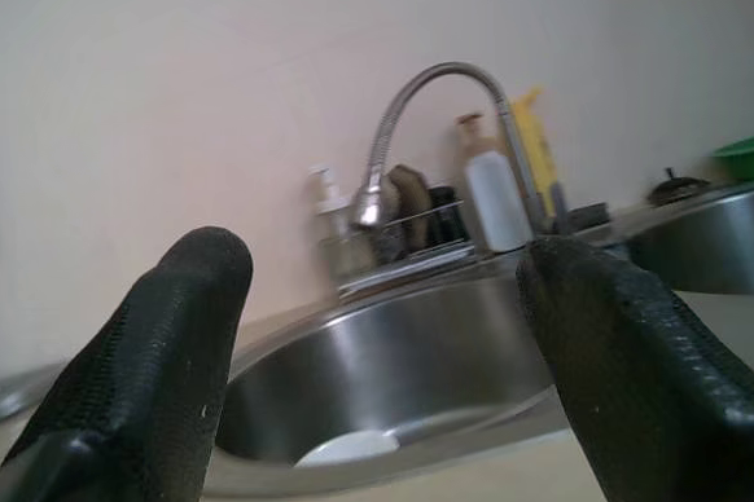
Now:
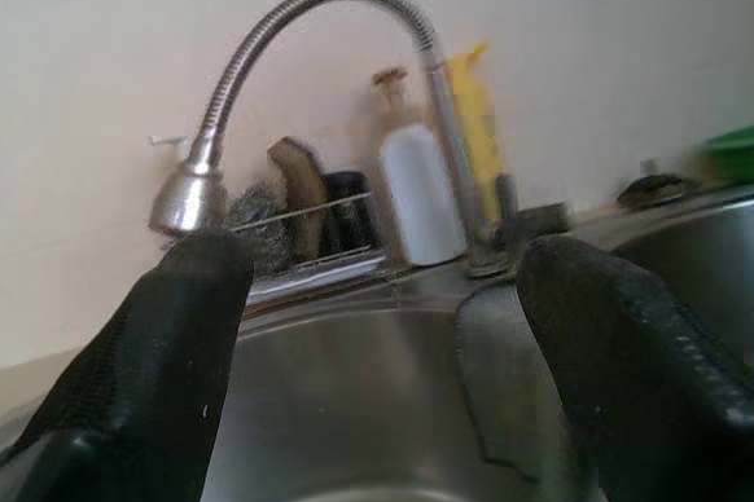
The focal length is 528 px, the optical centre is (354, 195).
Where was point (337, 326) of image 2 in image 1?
[444, 294]
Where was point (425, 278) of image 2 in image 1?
[504, 261]
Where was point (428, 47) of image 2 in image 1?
[499, 100]
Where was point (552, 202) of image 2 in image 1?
[596, 202]
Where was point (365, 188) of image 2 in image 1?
[458, 197]
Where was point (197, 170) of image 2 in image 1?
[370, 190]
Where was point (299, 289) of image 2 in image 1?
[414, 271]
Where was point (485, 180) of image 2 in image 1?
[543, 188]
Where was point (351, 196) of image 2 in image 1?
[449, 203]
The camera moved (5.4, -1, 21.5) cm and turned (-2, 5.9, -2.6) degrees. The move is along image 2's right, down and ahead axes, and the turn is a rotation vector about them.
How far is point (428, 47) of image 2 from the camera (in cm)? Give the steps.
Match in image 1: (499, 100)
Lens distortion: small
Corrected for the turn = (499, 100) rotated by (2, -5.9, 2.6) degrees = (447, 89)
Disparity in y = 89 − 47 = 42 px
Pixels from centre = 89 − 195 = -106 px
Depth = (focal length × move down − pixels from centre × move ahead) ÷ disparity = (528 × (-1) − (-106) × 21.5) ÷ 42 = (-528 − (-2279)) ÷ 42 = 1751 ÷ 42 = 41.7 cm
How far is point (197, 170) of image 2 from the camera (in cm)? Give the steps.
Match in image 1: (370, 190)
Lens distortion: small
Corrected for the turn = (370, 190) rotated by (2, -5.9, 2.6) degrees = (316, 171)
Disparity in x = 316 − 197 = 119 px
Pixels from centre = 316 − 354 = -38 px
Depth = (focal length × move right − pixels from centre × move ahead) ÷ disparity = (528 × 5.4 − (-38) × 21.5) ÷ 119 = (2851.2 − (-817)) ÷ 119 = 3668.2 ÷ 119 = 30.8 cm
